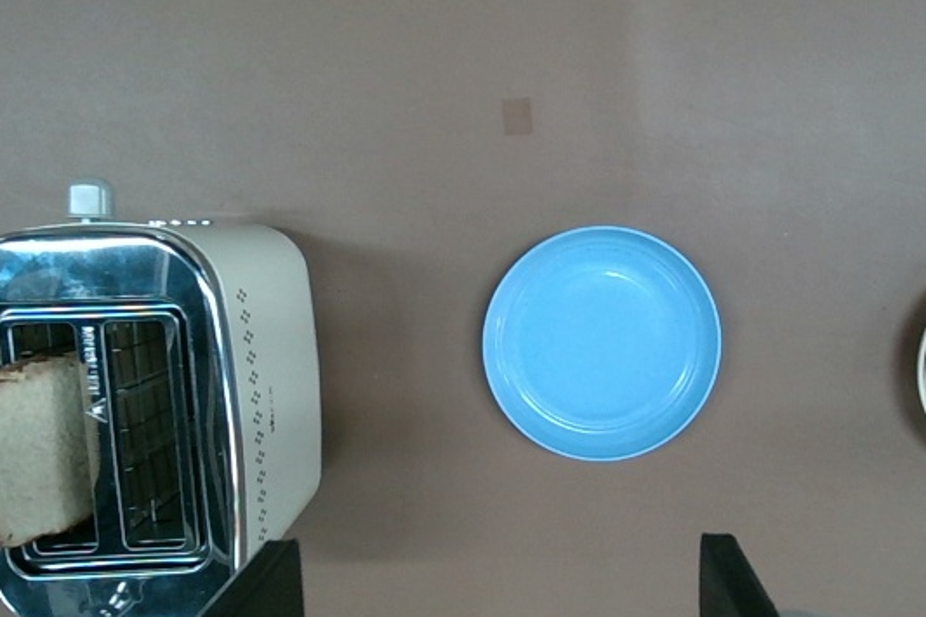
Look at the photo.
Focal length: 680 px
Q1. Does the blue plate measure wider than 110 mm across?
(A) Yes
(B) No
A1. (A)

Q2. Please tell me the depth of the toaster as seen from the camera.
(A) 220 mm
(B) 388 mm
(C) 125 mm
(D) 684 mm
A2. (B)

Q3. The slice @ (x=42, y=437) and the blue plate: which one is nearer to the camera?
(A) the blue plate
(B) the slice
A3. (B)

